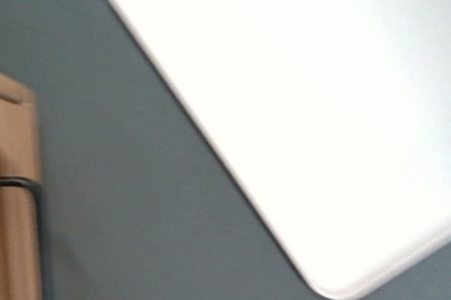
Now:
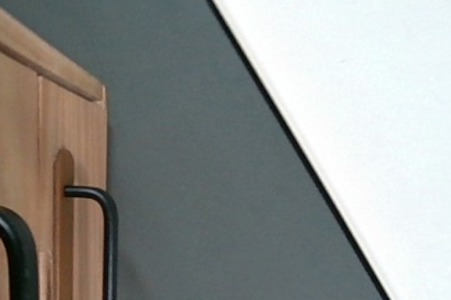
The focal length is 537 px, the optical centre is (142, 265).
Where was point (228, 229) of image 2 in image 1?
[149, 208]
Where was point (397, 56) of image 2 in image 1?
[278, 49]
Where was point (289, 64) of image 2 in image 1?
[188, 61]
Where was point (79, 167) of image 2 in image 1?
[10, 161]
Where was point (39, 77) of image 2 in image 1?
out of view
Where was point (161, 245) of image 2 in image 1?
[92, 226]
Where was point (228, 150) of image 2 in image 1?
[143, 139]
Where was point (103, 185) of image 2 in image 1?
[33, 175]
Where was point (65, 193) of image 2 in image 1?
out of view
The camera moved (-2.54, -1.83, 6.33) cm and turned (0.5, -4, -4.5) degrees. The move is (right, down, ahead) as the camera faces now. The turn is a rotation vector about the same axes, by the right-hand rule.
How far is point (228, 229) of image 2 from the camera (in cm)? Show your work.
In image 1: (149, 208)
Lens distortion: small
Without the rotation = (149, 208) rotated by (-0.5, 4, 4.5) degrees = (191, 215)
Shift in x = 191 - 228 = -37 px
Pixels from centre = 191 - 142 = 49 px
Depth = (focal length × move right - pixels from centre × move ahead) / shift = (537 × (-2.54) - 49 × 6.33) / (-37) = (-1363.98 - 310.17) / (-37) = -1674.15 / (-37) = 45.2 cm
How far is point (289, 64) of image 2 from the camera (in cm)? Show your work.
In image 1: (188, 61)
Lens distortion: small
Without the rotation = (188, 61) rotated by (-0.5, 4, 4.5) degrees = (242, 70)
Shift in x = 242 - 289 = -47 px
Pixels from centre = 242 - 142 = 100 px
Depth = (focal length × move right - pixels from centre × move ahead) / shift = (537 × (-2.54) - 100 × 6.33) / (-47) = (-1363.98 - 633) / (-47) = -1996.98 / (-47) = 42.5 cm
